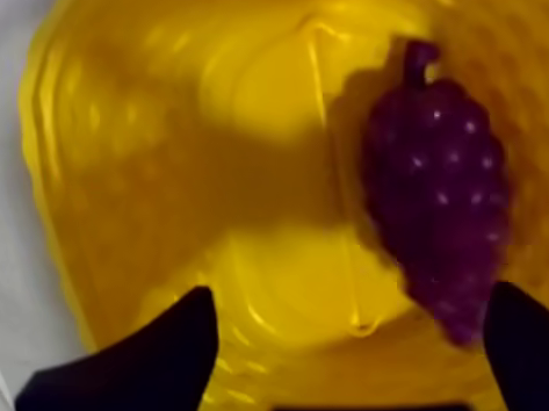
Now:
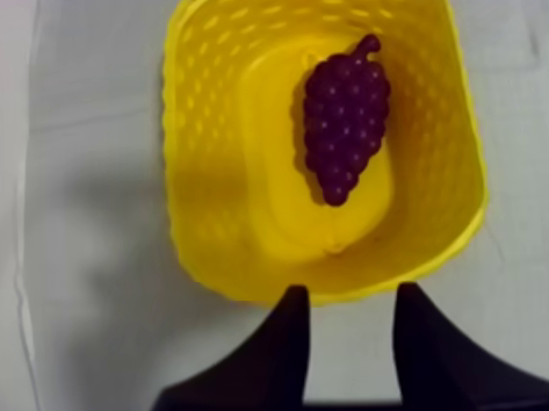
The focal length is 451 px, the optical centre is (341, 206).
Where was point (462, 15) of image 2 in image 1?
out of view
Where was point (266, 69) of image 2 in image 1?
[240, 56]
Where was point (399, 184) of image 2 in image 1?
hidden
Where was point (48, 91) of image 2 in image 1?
out of view
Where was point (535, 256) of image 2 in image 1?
out of view
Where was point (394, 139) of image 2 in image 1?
hidden
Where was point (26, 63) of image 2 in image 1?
out of view
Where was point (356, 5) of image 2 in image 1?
out of view
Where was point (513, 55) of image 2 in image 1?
out of view
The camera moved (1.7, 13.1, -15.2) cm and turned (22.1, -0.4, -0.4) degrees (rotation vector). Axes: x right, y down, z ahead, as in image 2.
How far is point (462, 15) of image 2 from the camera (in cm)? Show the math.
Match in image 1: out of view, so can't triangulate
Depth by eye ≈ 38.1 cm
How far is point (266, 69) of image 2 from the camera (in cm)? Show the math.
Match in image 1: (240, 56)
Lens distortion: too large to triangulate
Depth by eye ≈ 37.8 cm
